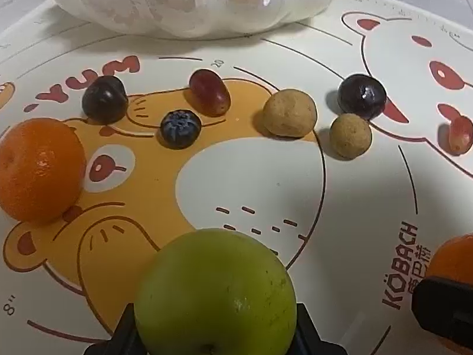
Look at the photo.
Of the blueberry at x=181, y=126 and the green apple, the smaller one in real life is the blueberry.
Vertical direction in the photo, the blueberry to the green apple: down.
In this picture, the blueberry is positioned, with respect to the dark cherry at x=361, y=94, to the left.
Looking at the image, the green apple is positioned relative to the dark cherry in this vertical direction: down.
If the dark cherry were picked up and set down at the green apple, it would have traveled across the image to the left.
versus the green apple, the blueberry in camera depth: farther
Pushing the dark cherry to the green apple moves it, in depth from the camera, closer
